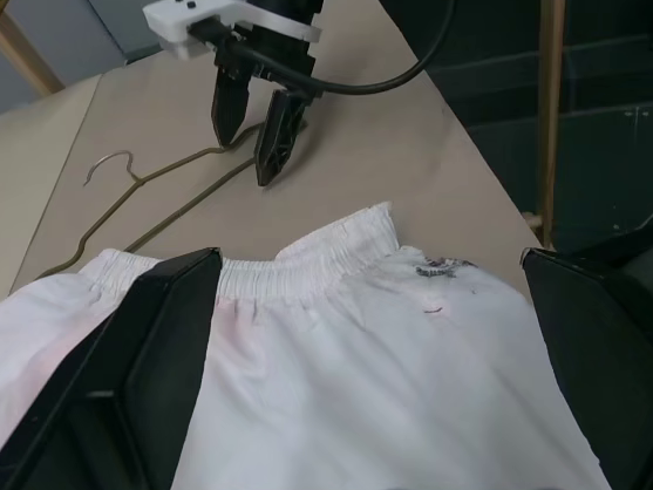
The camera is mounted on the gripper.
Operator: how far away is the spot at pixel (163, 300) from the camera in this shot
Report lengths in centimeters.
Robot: Looks like 7.4 cm.
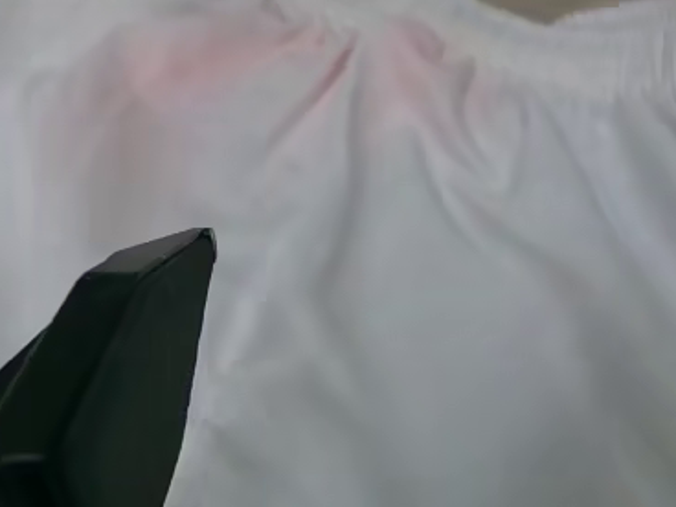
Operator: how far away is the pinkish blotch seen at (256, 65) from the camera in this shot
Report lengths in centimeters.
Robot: Looks like 26.1 cm.
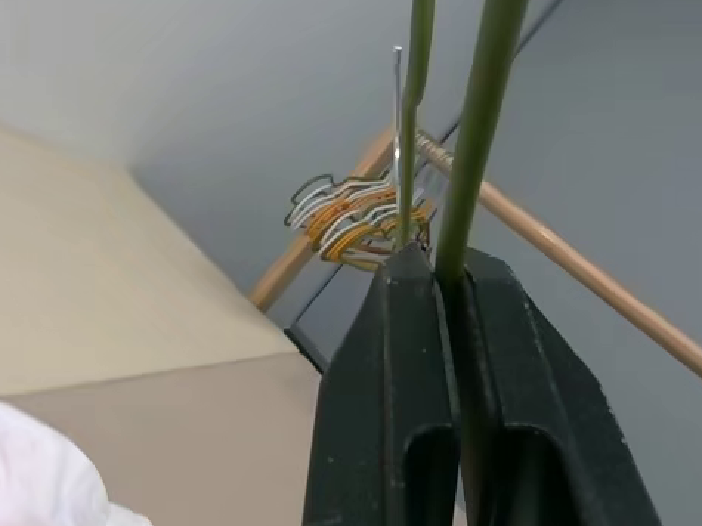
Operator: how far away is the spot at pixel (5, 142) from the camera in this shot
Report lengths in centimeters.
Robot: Looks like 67.2 cm.
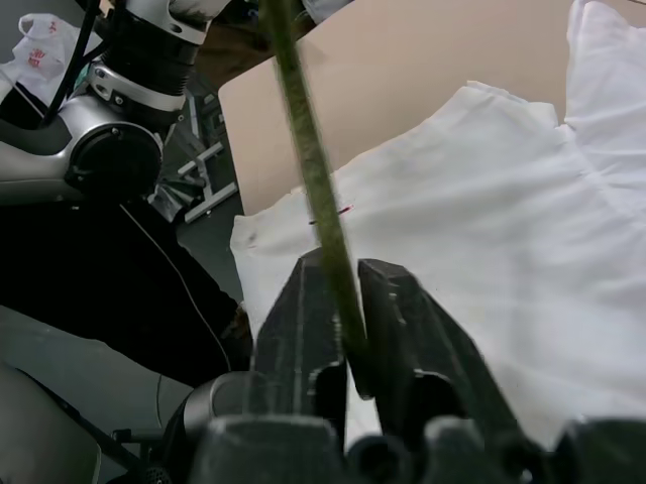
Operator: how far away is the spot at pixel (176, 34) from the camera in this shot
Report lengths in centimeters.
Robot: Looks like 25.7 cm.
